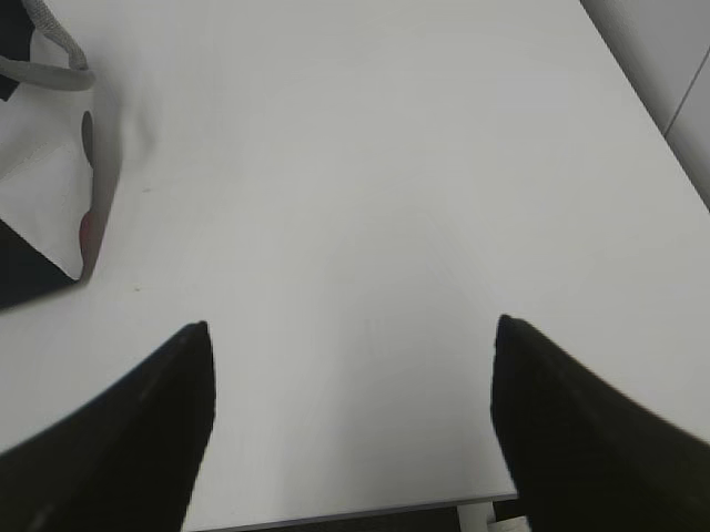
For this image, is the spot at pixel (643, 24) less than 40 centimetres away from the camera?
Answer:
No
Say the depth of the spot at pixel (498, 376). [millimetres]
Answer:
115 millimetres
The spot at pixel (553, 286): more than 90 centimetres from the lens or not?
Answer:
No
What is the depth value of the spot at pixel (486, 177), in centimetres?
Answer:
43.9 centimetres
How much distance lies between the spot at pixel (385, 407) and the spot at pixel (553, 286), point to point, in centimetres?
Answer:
14.4 centimetres
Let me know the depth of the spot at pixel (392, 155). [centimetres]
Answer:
46.0 centimetres
